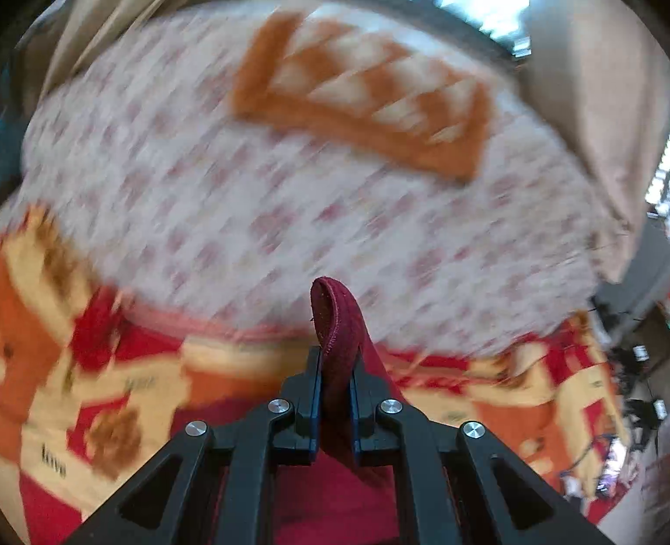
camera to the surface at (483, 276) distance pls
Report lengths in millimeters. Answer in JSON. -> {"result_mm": 469}
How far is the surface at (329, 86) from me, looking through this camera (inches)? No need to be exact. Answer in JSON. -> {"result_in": 12}
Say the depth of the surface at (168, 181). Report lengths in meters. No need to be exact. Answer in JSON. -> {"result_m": 0.34}
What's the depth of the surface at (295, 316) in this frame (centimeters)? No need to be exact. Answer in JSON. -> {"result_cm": 41}
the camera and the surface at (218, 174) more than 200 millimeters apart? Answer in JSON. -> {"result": true}
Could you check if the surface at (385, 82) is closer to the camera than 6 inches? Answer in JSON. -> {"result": false}
